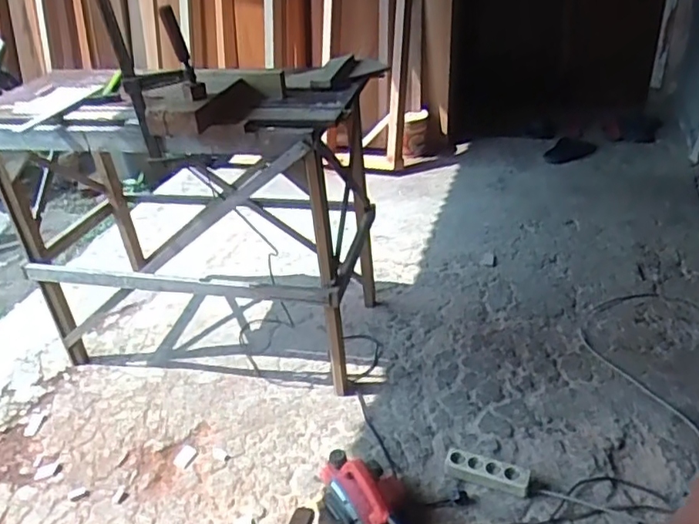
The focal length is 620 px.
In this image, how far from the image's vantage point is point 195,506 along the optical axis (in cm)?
149.4

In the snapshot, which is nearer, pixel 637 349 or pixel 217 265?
pixel 637 349

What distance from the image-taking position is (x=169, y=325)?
2.099m

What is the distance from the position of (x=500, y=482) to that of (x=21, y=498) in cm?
117.9

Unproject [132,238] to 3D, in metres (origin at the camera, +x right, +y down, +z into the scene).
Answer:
(-0.724, -0.078, 2.077)

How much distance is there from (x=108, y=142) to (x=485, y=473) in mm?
1185

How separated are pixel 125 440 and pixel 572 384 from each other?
124.5 cm

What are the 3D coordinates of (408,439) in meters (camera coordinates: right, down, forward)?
(0.153, 0.463, 1.611)

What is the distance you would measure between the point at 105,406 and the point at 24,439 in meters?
0.221

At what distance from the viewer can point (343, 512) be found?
4.516ft

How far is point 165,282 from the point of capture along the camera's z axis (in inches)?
64.37

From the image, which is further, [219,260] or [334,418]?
[219,260]

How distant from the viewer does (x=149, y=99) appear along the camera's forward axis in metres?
1.435

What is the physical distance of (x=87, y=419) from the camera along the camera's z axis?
69.05 inches

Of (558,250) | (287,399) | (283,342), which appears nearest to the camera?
(287,399)

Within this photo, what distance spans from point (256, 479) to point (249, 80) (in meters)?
0.975

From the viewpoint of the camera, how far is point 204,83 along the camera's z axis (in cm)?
139.3

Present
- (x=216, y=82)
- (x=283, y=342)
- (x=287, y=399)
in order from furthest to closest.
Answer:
1. (x=283, y=342)
2. (x=287, y=399)
3. (x=216, y=82)

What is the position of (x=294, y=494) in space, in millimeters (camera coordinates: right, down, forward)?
(-135, 564, 1507)

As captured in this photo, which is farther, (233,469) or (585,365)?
(585,365)

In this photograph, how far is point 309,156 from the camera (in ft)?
4.546

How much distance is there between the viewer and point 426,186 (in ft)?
9.333

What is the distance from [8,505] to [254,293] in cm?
79.4
